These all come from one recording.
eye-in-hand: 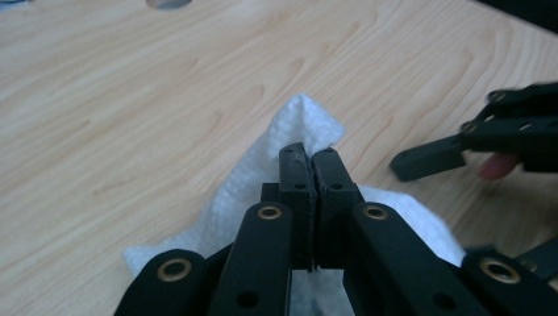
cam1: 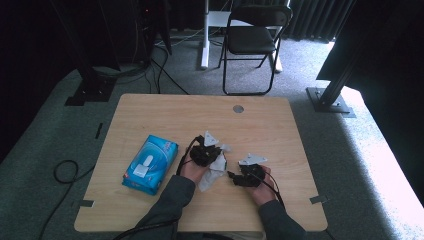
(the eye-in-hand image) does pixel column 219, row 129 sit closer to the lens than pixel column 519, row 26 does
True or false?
True.
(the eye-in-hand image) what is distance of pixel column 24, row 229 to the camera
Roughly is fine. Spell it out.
Sixteen centimetres.
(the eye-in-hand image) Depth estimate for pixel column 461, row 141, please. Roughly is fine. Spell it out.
Fifteen centimetres.
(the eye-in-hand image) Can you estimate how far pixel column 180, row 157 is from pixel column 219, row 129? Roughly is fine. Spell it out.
Three centimetres.
